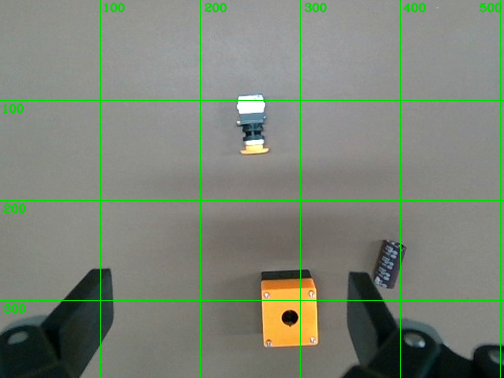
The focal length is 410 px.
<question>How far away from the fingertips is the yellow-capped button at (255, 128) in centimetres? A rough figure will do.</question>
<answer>39 cm</answer>
